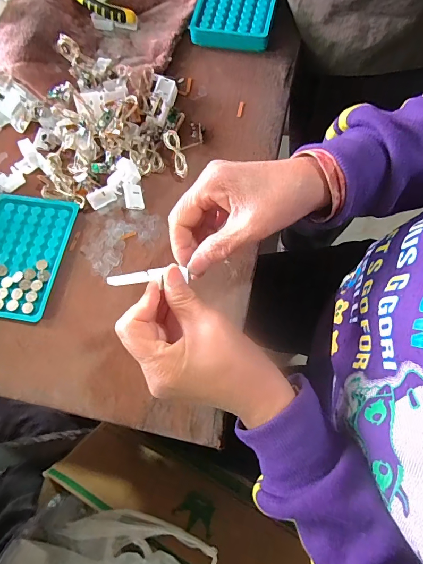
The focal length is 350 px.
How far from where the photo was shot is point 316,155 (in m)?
0.244

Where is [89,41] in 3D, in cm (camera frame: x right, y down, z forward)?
(-15.1, -29.9, 44.5)

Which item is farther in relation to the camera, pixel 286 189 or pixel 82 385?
pixel 82 385

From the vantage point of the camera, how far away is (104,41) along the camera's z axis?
45.5cm

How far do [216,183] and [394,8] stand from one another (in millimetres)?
329

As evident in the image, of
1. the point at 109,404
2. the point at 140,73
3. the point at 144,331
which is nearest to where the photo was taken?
the point at 144,331

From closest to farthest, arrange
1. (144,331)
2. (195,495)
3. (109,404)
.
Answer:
1. (144,331)
2. (109,404)
3. (195,495)

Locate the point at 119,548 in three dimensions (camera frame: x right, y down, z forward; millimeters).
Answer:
(-117, 344, 455)

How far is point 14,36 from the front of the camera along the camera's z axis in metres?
0.411

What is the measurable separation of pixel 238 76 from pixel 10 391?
430 millimetres

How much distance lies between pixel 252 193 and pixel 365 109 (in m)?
0.122

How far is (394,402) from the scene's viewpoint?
21.5cm

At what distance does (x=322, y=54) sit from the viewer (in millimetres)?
446

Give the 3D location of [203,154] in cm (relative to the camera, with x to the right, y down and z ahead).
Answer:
(-0.8, -14.3, 39.8)

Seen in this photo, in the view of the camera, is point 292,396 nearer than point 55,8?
Yes

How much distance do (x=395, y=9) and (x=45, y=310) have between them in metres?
0.486

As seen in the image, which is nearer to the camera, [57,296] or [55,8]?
[57,296]

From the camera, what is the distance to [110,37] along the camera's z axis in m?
0.457

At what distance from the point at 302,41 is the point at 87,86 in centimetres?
27.0

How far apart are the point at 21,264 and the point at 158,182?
16.6cm

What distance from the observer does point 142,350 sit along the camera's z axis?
0.218 m

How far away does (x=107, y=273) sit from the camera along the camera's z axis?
0.364 meters

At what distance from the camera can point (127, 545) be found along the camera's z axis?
1.513 ft
